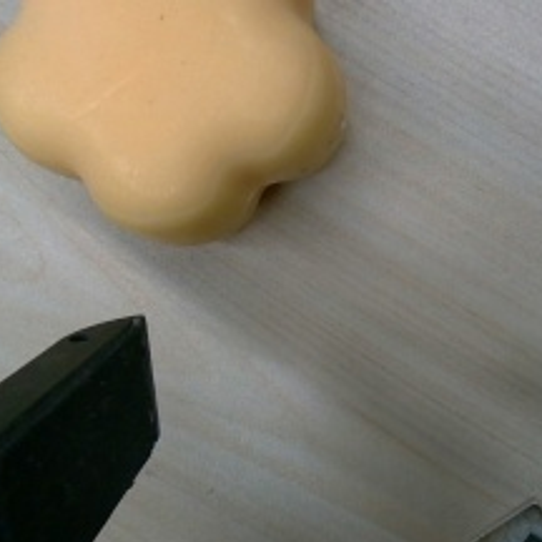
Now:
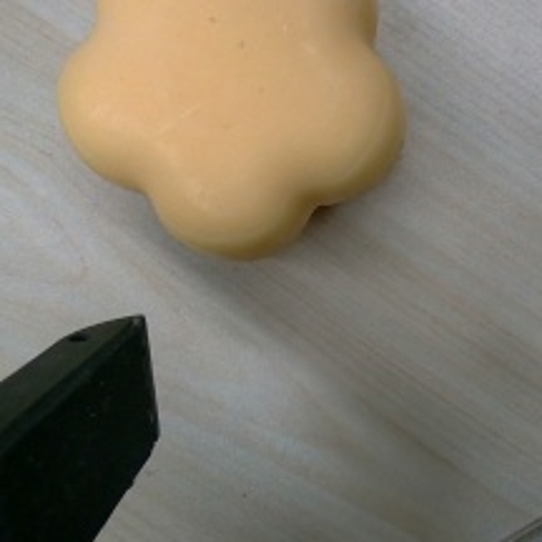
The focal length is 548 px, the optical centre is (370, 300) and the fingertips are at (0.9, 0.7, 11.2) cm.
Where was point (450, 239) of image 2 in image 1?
[408, 217]
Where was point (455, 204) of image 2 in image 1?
[411, 180]
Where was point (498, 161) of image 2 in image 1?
[453, 134]
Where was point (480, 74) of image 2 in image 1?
[431, 45]
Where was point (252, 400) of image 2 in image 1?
[214, 392]
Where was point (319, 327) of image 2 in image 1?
[279, 314]
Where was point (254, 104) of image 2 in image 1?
[178, 78]
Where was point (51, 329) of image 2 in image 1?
[14, 328]
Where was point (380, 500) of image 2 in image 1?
[351, 493]
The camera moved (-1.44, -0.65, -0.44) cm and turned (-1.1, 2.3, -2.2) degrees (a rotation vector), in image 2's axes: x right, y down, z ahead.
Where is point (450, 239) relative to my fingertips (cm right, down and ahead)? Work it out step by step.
In image 1: (408, 217)
Lens distortion: small
Without the rotation = (408, 217) rotated by (1.1, -2.3, 2.2) degrees = (389, 207)
Shift in x = 389 - 450 = -61 px
Pixels from centre = 389 - 370 = 19 px
Depth = (focal length × move right - pixels from centre × move ahead) / shift = (548 × (-1.44) - 19 × (-0.44)) / (-61) = (-789.12 - (-8.36)) / (-61) = -780.76 / (-61) = 12.8 cm
Right of the camera = (x - centre x) × depth / focal length = (450 - 370) × 12.8 / 548 = 1.9 cm
Down from the camera = (y - centre y) × depth / focal length = (239 - 300) × 12.8 / 548 = -1.4 cm
Offset = (right, down, depth) - fingertips = (1.9, -1.4, 12.8) - (0.9, 0.7, 11.2) = (1.0, -2.1, 1.6) cm
Between the fingers? no
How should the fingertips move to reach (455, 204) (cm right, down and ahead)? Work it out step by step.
In image 1: (411, 180)
Lens distortion: small
Without the rotation = (411, 180) rotated by (1.1, -2.3, 2.2) degrees = (394, 170)
Shift in x = 394 - 455 = -61 px
Pixels from centre = 394 - 370 = 24 px
Depth = (focal length × move right - pixels from centre × move ahead) / shift = (548 × (-1.44) - 24 × (-0.44)) / (-61) = (-789.12 - (-10.56)) / (-61) = -778.56 / (-61) = 12.8 cm
Right of the camera = (x - centre x) × depth / focal length = (455 - 370) × 12.8 / 548 = 2.0 cm
Down from the camera = (y - centre y) × depth / focal length = (204 - 300) × 12.8 / 548 = -2.2 cm
Offset = (right, down, depth) - fingertips = (2.0, -2.2, 12.8) - (0.9, 0.7, 11.2) = (1.1, -2.9, 1.6) cm
Between the fingers? no
